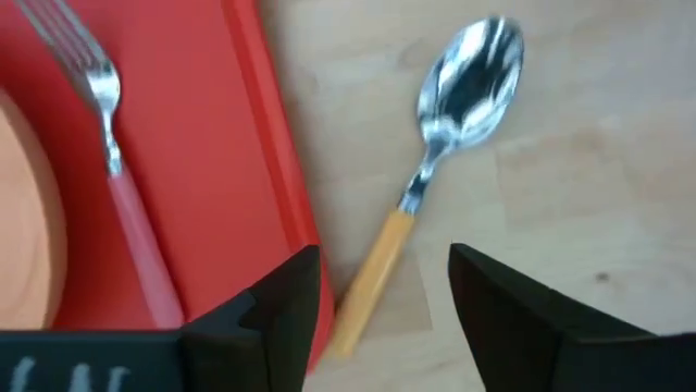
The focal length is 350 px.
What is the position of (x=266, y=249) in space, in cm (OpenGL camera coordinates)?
(-4.7, -3.0, -20.5)

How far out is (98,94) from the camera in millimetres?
193

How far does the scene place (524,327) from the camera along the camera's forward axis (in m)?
0.067

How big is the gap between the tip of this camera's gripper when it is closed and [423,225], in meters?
0.094

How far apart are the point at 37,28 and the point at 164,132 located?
0.081m

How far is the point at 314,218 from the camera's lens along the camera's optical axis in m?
0.201

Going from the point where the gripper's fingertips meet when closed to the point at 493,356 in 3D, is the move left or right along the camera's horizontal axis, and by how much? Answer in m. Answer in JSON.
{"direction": "right", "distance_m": 0.022}

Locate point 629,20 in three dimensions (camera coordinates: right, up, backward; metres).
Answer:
(0.139, 0.088, -0.172)

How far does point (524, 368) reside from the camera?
0.221 feet

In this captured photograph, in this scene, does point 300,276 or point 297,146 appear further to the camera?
point 297,146

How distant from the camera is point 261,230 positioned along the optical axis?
0.204 meters

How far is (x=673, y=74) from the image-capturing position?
0.174 m

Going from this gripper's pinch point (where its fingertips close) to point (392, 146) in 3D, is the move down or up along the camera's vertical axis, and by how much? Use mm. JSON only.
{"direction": "up", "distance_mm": 47}

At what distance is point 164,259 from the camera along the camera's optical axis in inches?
8.34

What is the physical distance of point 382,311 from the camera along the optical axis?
8.15 inches

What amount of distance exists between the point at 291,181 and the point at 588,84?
16.0cm

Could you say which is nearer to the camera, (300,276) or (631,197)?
(300,276)

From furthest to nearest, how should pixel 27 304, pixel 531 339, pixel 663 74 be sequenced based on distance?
pixel 27 304, pixel 663 74, pixel 531 339

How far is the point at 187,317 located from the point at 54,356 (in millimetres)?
202

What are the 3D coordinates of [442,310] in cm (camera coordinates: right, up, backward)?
(5.5, -6.5, -20.4)

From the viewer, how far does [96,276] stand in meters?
0.217

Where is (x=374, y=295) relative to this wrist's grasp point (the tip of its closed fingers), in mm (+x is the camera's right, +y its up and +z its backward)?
(5, -38, -95)

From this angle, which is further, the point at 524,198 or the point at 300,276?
the point at 524,198

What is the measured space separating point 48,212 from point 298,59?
15.2 cm

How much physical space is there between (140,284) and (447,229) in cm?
18.8

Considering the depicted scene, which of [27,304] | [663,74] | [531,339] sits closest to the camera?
[531,339]

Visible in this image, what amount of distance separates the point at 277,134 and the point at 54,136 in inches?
5.52
